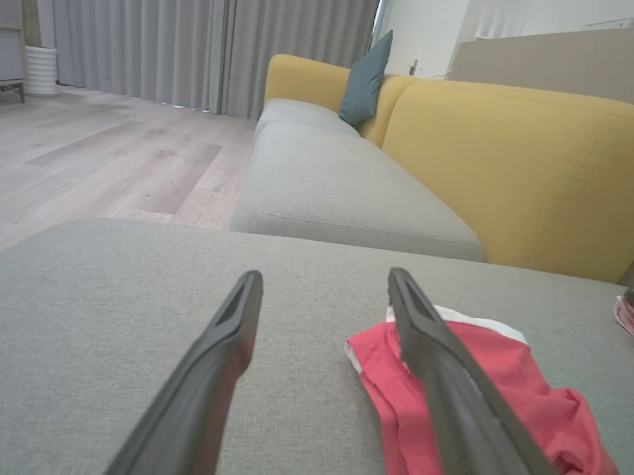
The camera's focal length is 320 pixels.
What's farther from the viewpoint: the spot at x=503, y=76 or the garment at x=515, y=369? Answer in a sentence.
Comparing how far the spot at x=503, y=76 and the garment at x=515, y=369 are from the camera, the farther is the spot at x=503, y=76.
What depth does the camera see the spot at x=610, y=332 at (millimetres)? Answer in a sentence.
The estimated depth of the spot at x=610, y=332 from the camera is 378 mm.
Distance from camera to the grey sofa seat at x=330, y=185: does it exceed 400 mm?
yes
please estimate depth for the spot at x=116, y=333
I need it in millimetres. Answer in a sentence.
The spot at x=116, y=333 lies at roughly 251 mm from the camera.
